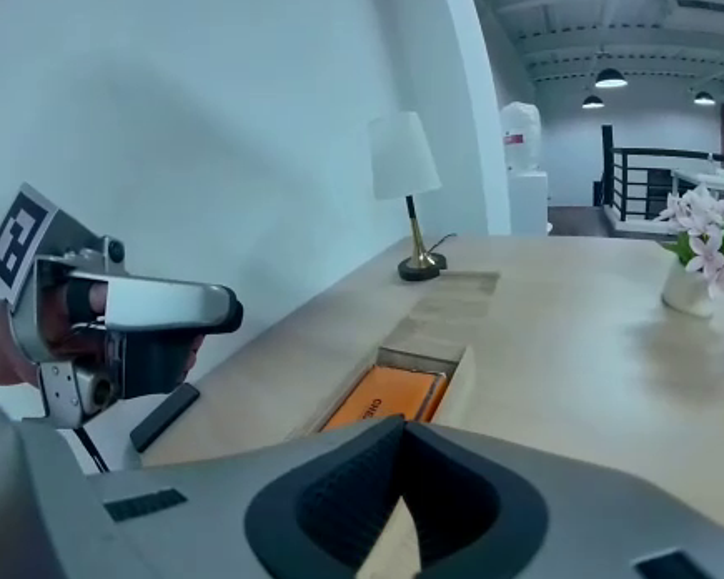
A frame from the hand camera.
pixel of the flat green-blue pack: No flat green-blue pack in view.
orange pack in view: Yes.
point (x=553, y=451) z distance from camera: 17.8 centimetres.
